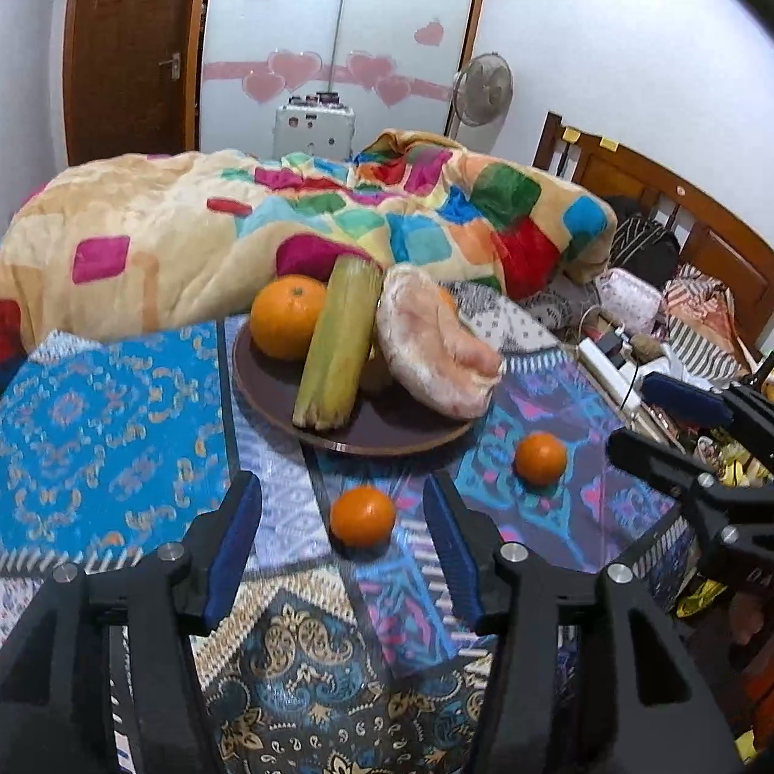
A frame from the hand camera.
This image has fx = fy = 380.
Relative to the loose tangerine near (x=363, y=524), does the thick comforter belong to the foreground or the background of the shot?
A) the foreground
B) the background
B) the background
Would the loose tangerine near (x=363, y=524) need a longer hook than the thick comforter to pull it in to the camera?
A) yes
B) no
B) no
